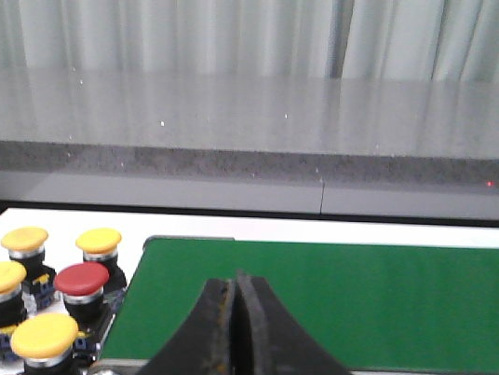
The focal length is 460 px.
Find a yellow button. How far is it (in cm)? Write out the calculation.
Pixel: (44, 336)
Opposite edges: (12, 336), (75, 336)
Span in the image = 75 − 12 = 63 px
Actual span ≈ 3.7 cm
Depth = focal length × actual span ÷ span in the image = 460 × 3.7 ÷ 63 = 27.0 cm
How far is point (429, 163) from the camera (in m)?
0.548
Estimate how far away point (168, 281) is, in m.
0.346
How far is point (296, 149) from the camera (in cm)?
56.3
